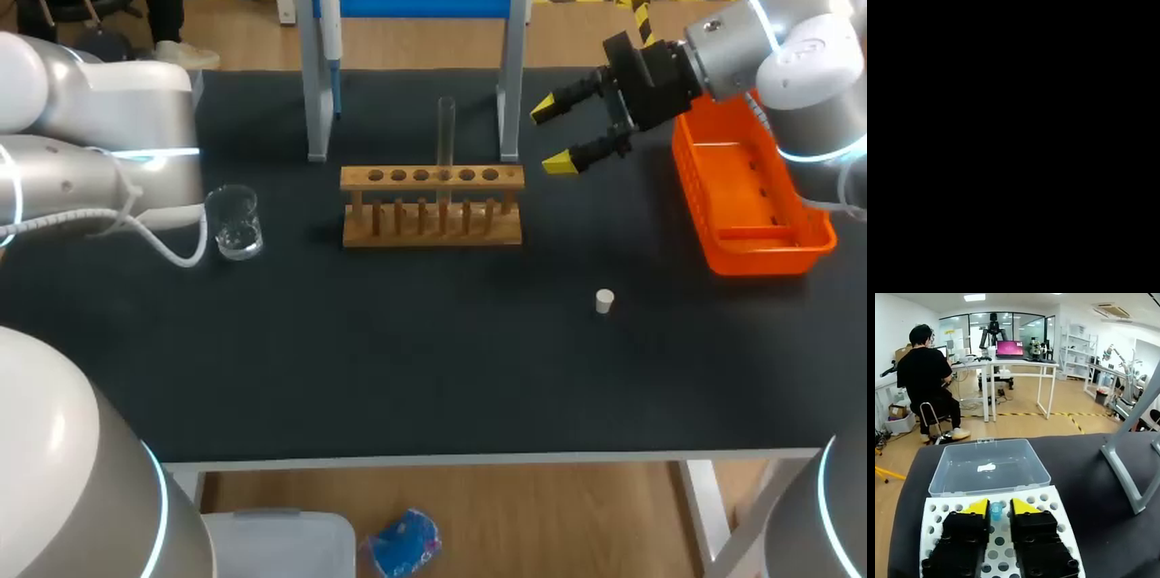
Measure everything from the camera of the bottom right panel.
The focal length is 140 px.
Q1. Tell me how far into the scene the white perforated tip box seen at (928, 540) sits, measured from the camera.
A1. That's 7.5cm.

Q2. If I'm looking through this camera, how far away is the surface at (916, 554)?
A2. That's 9.5cm.

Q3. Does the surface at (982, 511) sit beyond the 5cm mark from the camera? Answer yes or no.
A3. yes

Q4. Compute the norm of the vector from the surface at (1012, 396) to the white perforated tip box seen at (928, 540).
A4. About 250.5cm apart.

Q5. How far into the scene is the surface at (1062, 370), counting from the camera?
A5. That's 395.6cm.

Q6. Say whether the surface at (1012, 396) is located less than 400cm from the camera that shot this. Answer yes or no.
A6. yes

